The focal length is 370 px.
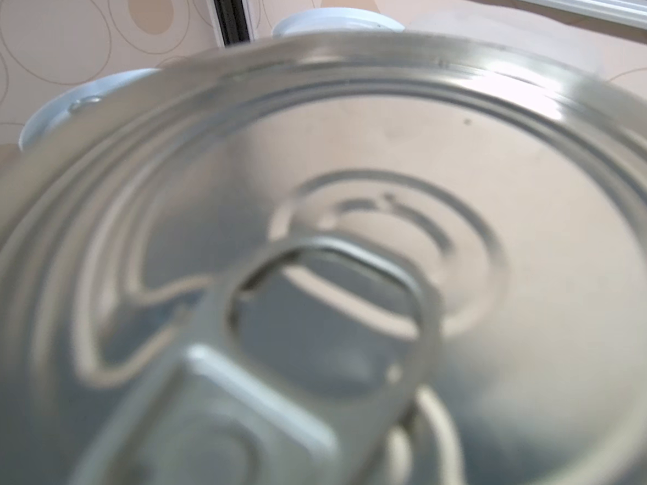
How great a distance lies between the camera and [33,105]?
47.8 cm

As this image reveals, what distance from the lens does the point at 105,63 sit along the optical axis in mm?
508

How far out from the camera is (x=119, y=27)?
0.499 metres

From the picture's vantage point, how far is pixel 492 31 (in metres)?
0.332

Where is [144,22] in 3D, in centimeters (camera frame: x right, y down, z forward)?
(-22.8, -27.1, 51.5)

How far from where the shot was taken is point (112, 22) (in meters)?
0.490

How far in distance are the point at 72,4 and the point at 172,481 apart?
539 millimetres

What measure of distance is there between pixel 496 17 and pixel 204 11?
0.424m

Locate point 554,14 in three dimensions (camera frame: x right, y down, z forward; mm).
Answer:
(200, -185, 287)

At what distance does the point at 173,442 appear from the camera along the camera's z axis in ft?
0.218

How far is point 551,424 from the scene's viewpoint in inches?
2.56

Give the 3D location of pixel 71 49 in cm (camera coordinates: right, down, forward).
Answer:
(-29.0, -21.5, 47.7)

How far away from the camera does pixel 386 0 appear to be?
1.300ft

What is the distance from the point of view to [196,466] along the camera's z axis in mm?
86

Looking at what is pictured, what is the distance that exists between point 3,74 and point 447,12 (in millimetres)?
478
